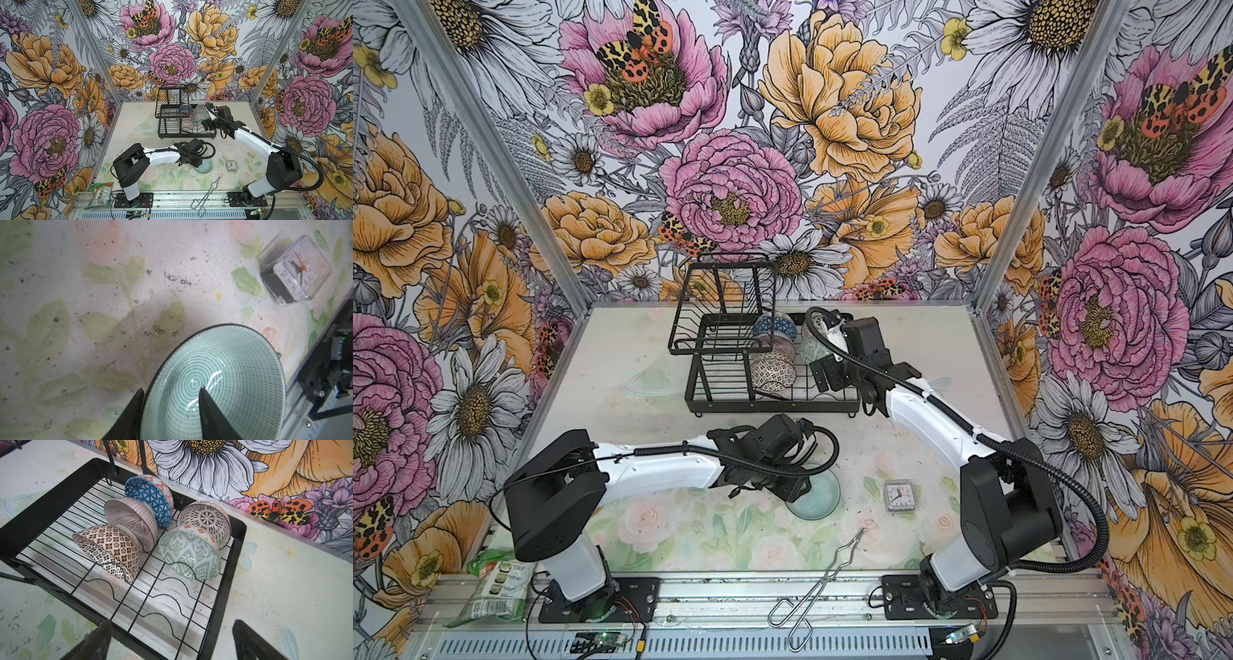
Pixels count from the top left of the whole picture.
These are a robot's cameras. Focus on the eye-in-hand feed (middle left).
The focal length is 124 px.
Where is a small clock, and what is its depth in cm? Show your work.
Pixel: (296, 271)
Opposite edges: (282, 254), (314, 295)
Apparent span = sqrt((314 - 282)**2 + (295 - 254)**2) = 52 px
True span ~ 6.0 cm
Distance = focal length * true span / apparent span = 124 * 6.0 / 52 = 14.3 cm
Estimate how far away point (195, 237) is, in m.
0.134
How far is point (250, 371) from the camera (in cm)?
11.2
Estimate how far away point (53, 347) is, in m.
0.099
